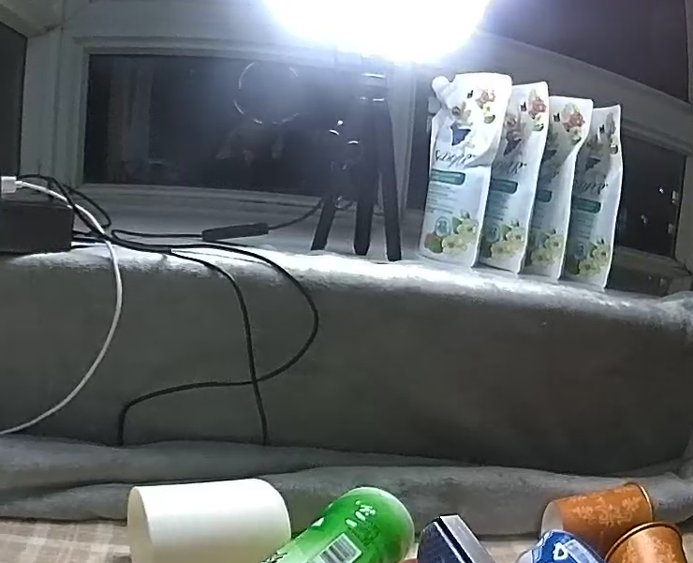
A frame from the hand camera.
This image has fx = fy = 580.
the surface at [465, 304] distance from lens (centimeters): 46.6
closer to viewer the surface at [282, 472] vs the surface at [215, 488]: surface at [215, 488]
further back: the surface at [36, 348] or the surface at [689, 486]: surface at [689, 486]
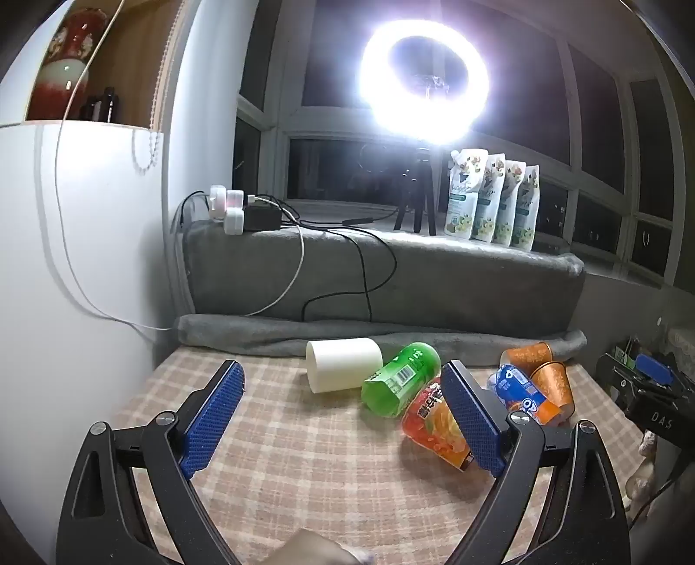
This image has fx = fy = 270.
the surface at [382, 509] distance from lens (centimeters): 19.6
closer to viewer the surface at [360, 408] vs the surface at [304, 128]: surface at [360, 408]
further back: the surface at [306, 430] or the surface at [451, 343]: surface at [451, 343]
